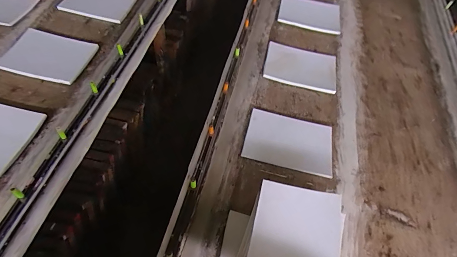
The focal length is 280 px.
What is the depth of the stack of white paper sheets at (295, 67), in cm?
109.7
